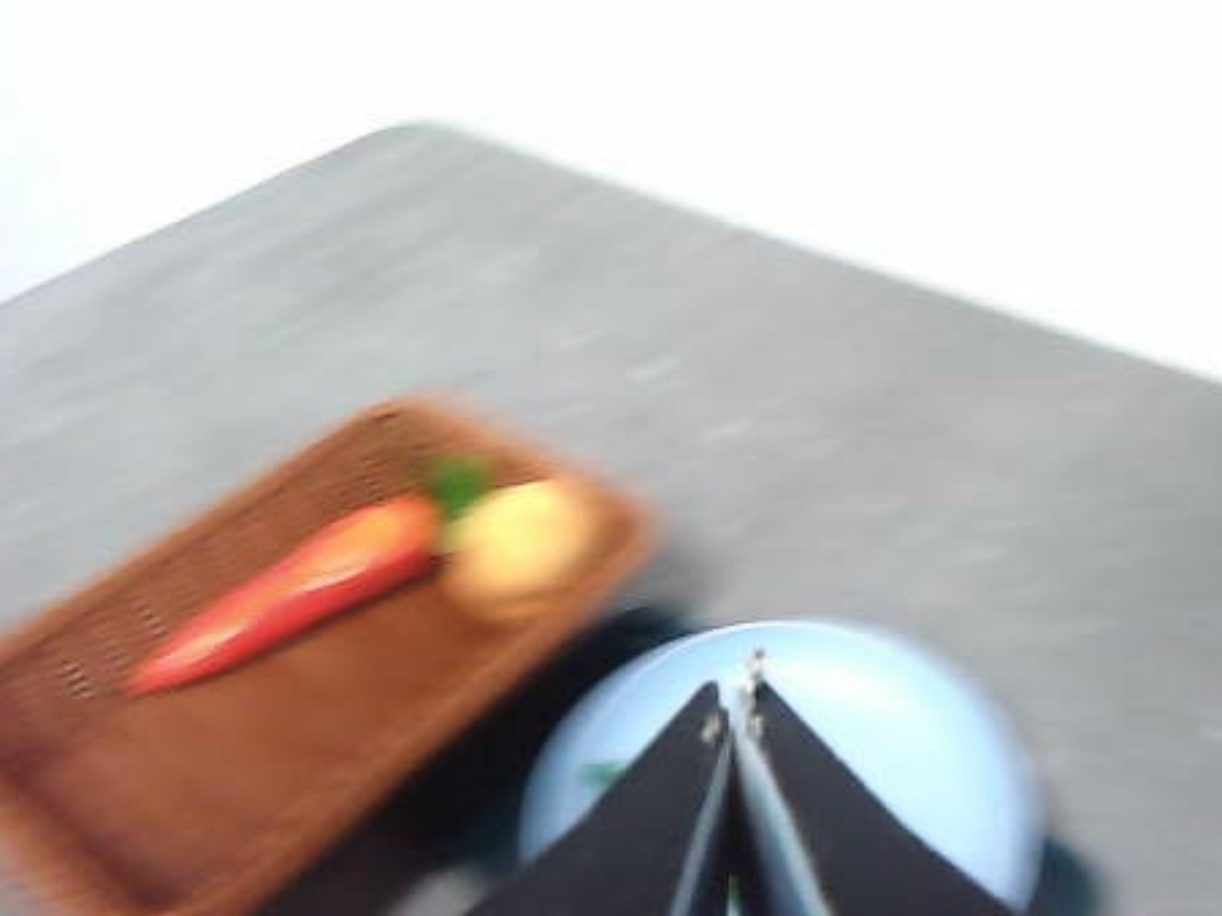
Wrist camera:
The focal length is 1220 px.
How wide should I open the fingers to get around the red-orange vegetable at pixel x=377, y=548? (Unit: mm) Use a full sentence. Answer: The red-orange vegetable at pixel x=377, y=548 is approximately 33 millimeters in width.
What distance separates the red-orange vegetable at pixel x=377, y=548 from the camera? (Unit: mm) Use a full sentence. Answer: The depth of the red-orange vegetable at pixel x=377, y=548 is 596 millimeters.
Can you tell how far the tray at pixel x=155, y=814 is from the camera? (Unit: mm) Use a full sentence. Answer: The distance between the lens and the tray at pixel x=155, y=814 is 528 millimeters.
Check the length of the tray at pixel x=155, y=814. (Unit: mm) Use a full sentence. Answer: The actual length of the tray at pixel x=155, y=814 is close to 280 millimeters.
